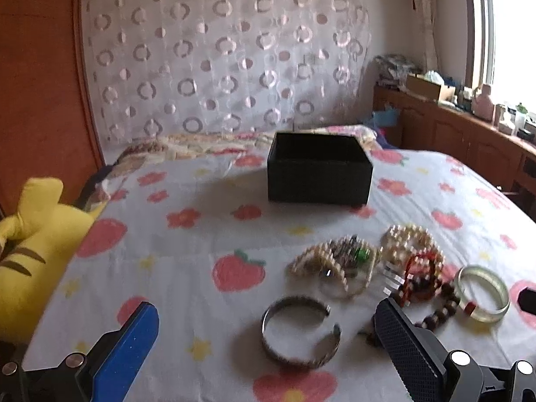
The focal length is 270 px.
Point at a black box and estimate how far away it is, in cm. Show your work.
Position in the image: (310, 167)
Edges: (267, 165), (371, 172)
Span in pixels = √((371 - 267)² + (172 - 165)²) = 104 px
Actual span ≈ 12.4 cm
Depth = focal length · actual span / span in pixels = 270 · 12.4 / 104 = 32.2 cm
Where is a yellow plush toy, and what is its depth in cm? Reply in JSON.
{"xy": [48, 230], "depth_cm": 45.8}
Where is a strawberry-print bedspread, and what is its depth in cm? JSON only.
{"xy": [191, 236], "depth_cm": 28.8}
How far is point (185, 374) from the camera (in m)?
0.160
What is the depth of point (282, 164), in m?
0.307
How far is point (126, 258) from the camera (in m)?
0.259
